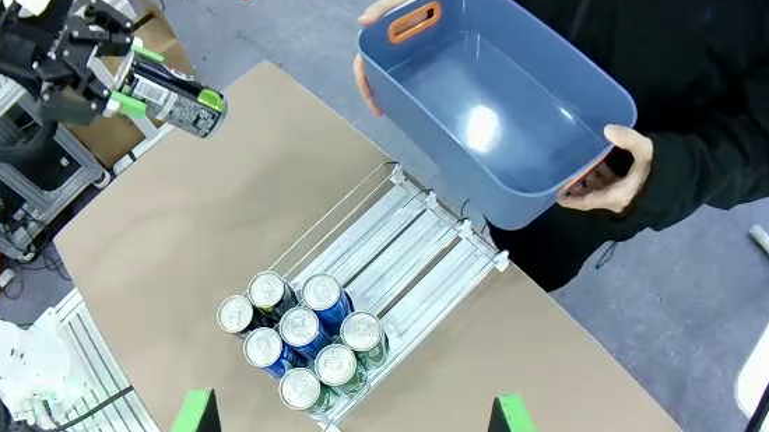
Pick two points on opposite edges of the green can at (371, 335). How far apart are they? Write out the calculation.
Physical span ≈ 4.6 cm
Opposite edges: (353, 350), (383, 327)
Apparent span = sqrt((383 - 353)^2 + (350 - 327)^2) = 38 px
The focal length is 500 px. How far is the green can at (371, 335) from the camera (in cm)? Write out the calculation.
Depth = focal length * physical span / apparent span = 500 * 4.6 / 38 = 60.5 cm
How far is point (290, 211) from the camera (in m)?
0.86
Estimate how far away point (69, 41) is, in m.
0.38
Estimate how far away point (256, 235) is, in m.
0.85
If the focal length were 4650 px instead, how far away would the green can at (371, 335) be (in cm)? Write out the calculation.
Depth = focal length * physical span / apparent span = 4650 * 4.6 / 38 = 562.9 cm
